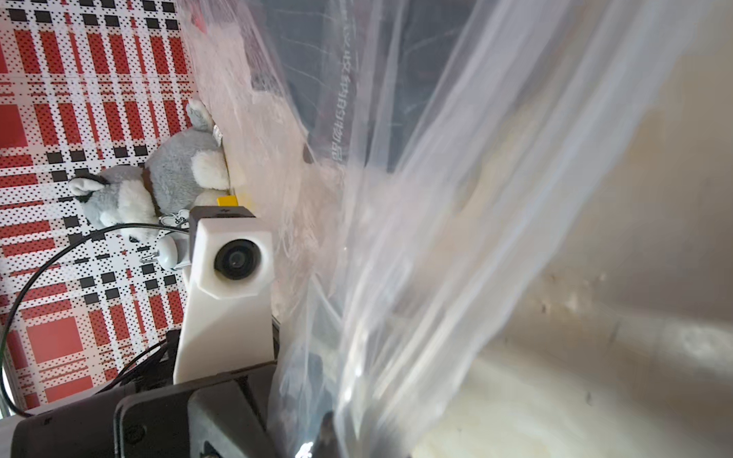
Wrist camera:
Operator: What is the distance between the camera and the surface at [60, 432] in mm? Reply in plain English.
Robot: Its depth is about 186 mm.
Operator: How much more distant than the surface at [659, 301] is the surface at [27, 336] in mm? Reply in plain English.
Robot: Around 515 mm deeper.
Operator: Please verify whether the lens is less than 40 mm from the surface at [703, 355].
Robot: no
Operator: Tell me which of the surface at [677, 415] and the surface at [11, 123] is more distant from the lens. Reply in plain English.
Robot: The more distant is the surface at [11, 123].
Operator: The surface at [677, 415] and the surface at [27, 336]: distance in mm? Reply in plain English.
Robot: Roughly 871 mm.
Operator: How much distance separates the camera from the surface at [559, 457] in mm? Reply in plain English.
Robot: That's 109 mm.
